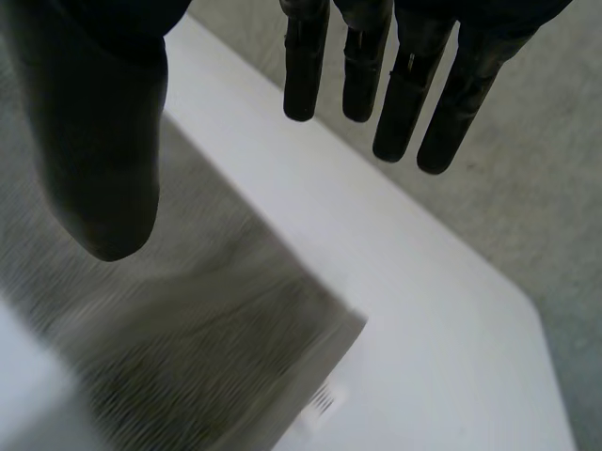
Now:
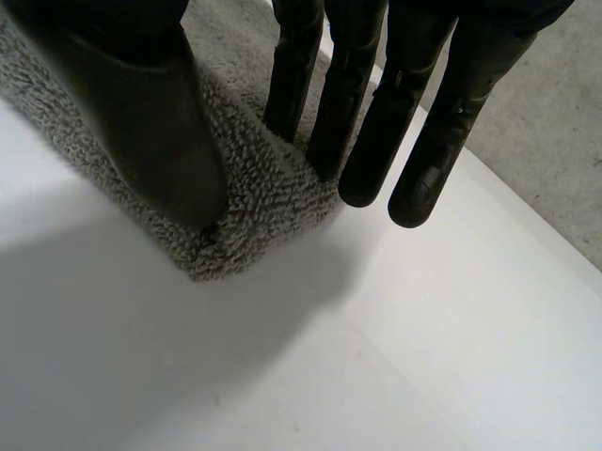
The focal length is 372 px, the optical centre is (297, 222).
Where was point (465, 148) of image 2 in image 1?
[363, 161]
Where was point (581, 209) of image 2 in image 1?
[463, 207]
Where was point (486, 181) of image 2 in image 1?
[376, 191]
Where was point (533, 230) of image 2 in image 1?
[415, 232]
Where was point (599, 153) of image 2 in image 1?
[470, 159]
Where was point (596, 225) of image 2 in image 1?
[477, 220]
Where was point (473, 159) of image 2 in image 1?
[369, 170]
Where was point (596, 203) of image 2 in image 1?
[474, 201]
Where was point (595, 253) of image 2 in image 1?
[479, 244]
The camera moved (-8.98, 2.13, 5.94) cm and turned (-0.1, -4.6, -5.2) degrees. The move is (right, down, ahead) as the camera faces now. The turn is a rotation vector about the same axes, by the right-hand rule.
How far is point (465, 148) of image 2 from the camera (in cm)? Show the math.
Same point in image 1: (363, 161)
Lens distortion: small
Corrected for the turn = (363, 161) rotated by (0.1, 4.6, 5.2) degrees = (400, 167)
Disparity in x = 400 - 465 = -65 px
Pixels from centre = 400 - 297 = 103 px
Depth = (focal length * move right - pixels from centre * move ahead) / disparity = (372 * (-8.98) - 103 * 5.94) / (-65) = (-3340.56 - 611.82) / (-65) = -3952.38 / (-65) = 60.8 cm
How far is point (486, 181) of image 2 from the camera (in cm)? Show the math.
Same point in image 1: (376, 191)
Lens distortion: small
Corrected for the turn = (376, 191) rotated by (0.1, 4.6, 5.2) degrees = (410, 199)
Disparity in x = 410 - 486 = -76 px
Pixels from centre = 410 - 297 = 113 px
Depth = (focal length * move right - pixels from centre * move ahead) / disparity = (372 * (-8.98) - 113 * 5.94) / (-76) = (-3340.56 - 671.22) / (-76) = -4011.78 / (-76) = 52.8 cm
